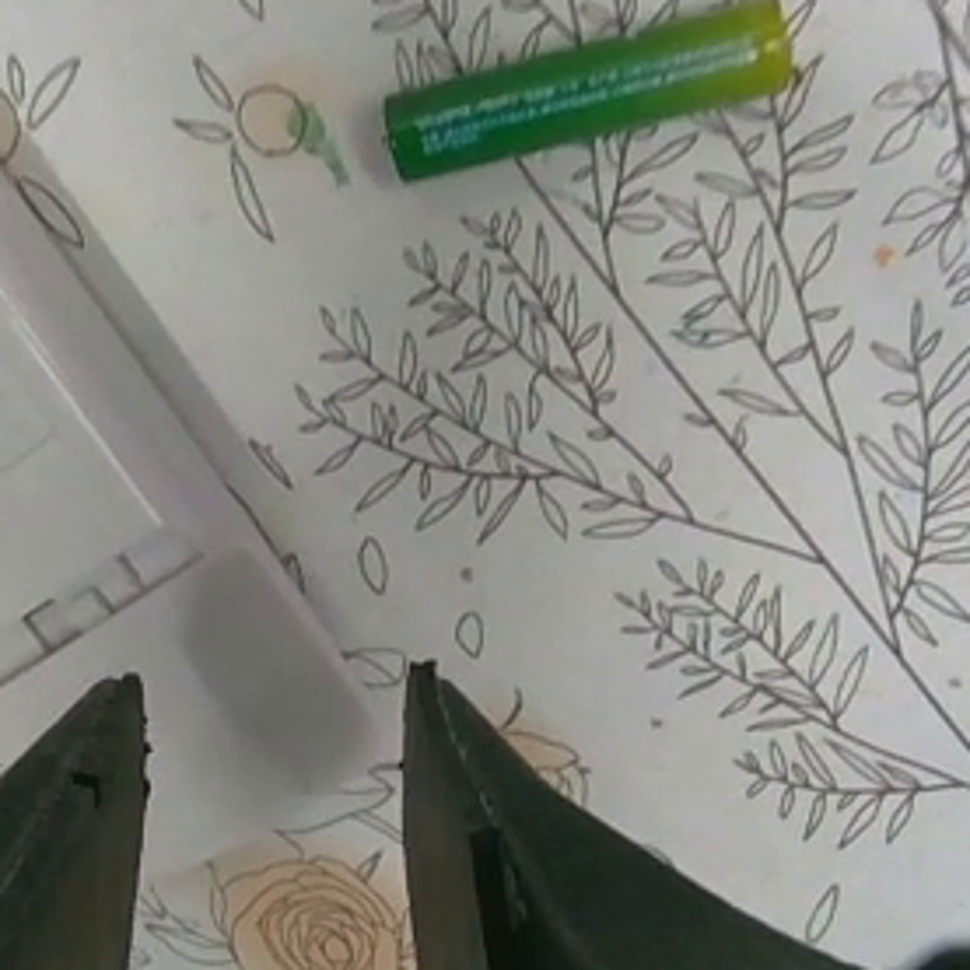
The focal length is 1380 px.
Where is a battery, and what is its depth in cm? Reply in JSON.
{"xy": [709, 61], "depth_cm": 14.2}
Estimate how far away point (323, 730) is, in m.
0.176
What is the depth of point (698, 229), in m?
0.157
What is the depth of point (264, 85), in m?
0.162
